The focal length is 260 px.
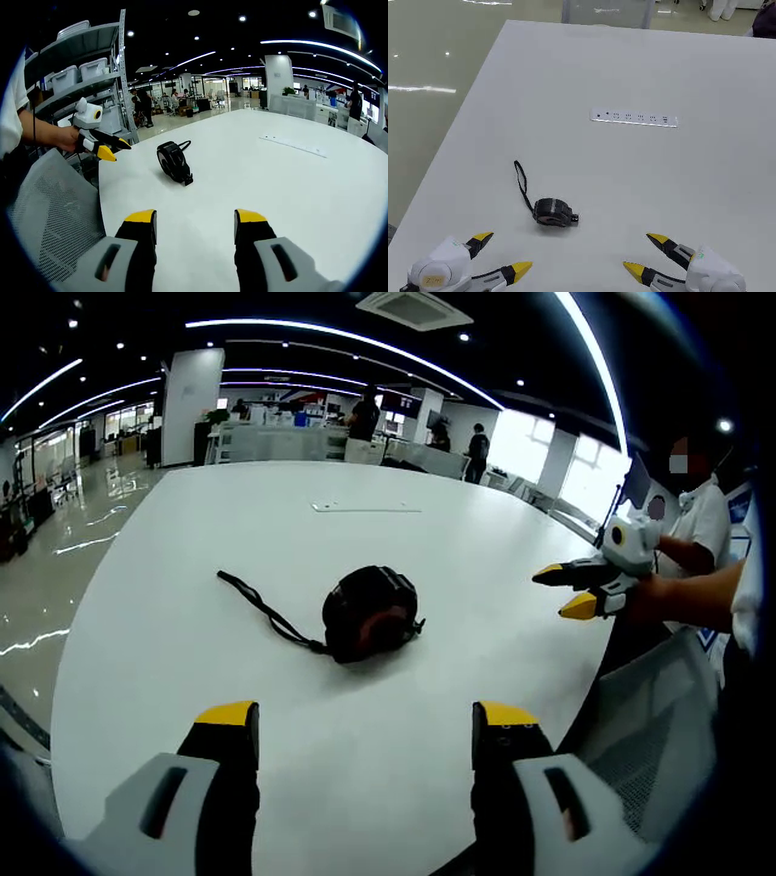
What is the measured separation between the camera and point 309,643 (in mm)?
240

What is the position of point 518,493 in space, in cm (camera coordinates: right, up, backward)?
(323.0, 219.1, -490.7)

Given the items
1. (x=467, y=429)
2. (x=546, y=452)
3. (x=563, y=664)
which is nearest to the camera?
(x=563, y=664)

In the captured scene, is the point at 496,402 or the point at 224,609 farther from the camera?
the point at 496,402

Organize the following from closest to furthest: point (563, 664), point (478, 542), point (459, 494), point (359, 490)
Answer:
point (563, 664), point (478, 542), point (359, 490), point (459, 494)

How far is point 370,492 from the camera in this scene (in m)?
0.724

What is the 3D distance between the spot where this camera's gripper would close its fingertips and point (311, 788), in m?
0.096

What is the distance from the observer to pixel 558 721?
209 mm

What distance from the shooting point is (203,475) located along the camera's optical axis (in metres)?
0.654

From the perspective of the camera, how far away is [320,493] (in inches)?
24.95

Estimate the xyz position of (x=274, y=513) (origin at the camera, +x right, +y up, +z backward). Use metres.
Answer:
(-0.208, 0.156, -0.476)

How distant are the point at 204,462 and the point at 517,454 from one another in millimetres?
6340

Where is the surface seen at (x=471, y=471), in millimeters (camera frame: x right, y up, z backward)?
(1645, 2057, -3920)

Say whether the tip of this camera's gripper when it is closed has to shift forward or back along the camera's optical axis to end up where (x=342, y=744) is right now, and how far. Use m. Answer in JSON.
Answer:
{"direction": "forward", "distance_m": 0.054}

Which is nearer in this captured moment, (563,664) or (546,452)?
(563,664)

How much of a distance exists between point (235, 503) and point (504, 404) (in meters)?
7.124

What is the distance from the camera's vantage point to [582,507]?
12.516 ft

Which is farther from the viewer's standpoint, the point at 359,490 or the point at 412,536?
the point at 359,490

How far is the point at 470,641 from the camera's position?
29.5 centimetres

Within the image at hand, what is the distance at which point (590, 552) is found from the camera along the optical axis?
1.076 metres

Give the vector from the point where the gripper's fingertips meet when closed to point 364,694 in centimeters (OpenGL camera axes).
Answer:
(-1.4, -3.4, -9.6)

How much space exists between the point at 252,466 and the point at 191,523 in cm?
53.2

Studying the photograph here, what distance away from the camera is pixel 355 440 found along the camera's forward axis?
2.662m

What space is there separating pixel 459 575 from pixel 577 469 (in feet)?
19.383

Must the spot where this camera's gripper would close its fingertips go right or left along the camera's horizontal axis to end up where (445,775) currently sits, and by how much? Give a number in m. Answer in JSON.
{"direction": "right", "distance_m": 0.051}

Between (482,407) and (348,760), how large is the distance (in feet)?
25.388

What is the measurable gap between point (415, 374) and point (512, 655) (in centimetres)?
672.8
